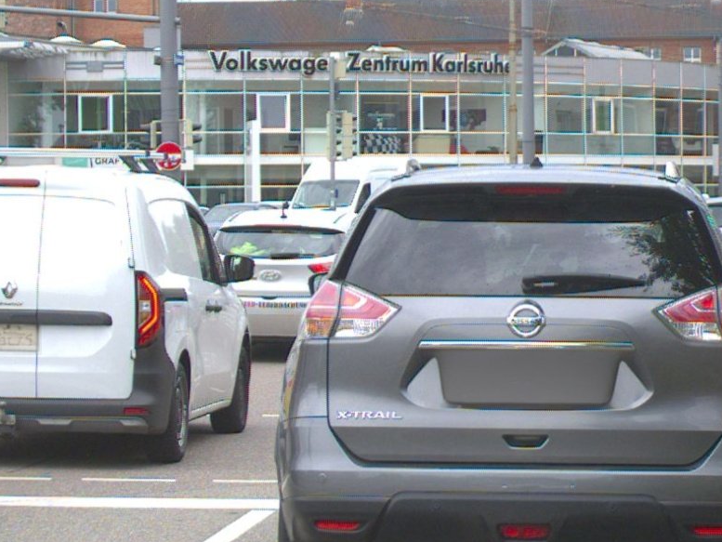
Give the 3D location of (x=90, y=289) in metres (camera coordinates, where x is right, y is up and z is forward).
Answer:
(-1.53, -0.11, 18.07)

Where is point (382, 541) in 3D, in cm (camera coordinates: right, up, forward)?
(7, -88, 1042)

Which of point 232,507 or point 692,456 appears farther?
point 232,507

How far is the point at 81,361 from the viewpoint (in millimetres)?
18080

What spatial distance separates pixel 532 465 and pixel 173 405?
7836 millimetres

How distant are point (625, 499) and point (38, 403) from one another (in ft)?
26.9

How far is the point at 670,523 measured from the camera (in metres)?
10.4

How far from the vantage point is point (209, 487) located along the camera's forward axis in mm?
17407

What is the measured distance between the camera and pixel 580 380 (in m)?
10.4

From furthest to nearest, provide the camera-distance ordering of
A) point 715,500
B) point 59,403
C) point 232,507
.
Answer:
point 59,403 > point 232,507 > point 715,500

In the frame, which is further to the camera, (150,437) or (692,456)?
(150,437)

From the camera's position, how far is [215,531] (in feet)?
49.6

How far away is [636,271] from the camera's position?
37.1 feet

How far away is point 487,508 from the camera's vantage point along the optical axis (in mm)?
10346

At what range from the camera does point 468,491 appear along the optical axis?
1037 centimetres

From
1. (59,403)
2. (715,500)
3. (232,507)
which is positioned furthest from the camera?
(59,403)

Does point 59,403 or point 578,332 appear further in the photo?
point 59,403

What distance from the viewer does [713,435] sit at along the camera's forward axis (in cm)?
1037

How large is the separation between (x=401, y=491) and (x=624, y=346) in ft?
2.87

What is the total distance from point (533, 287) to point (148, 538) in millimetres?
4715

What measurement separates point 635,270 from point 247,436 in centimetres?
1022

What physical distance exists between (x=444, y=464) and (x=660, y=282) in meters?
1.31

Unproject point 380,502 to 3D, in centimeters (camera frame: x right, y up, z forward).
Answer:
(7, -76, 1051)
